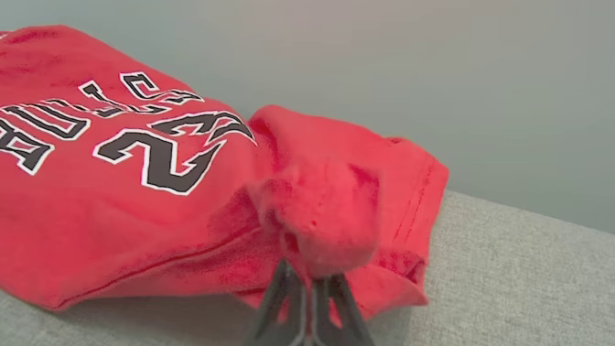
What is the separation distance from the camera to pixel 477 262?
0.704 feet

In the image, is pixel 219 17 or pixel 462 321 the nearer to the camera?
pixel 462 321

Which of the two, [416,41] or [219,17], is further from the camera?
[219,17]

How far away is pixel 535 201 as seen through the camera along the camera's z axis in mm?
435

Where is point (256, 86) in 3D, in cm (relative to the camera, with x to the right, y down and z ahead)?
(-5.6, -9.4, 50.7)

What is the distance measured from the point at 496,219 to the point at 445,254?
0.165ft

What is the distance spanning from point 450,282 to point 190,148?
0.493 feet

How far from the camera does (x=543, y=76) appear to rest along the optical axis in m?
0.37

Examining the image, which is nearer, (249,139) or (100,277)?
(100,277)

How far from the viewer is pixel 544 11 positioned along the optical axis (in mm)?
346

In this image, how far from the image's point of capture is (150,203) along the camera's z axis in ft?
0.67

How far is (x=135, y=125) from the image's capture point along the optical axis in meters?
0.27

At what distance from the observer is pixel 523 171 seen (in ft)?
1.39

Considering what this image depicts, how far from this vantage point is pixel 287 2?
17.04 inches

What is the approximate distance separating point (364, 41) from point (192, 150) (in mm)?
234

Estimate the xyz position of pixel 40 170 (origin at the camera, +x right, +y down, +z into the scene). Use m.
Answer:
(-0.133, -0.001, 0.220)

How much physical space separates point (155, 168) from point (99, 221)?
53mm
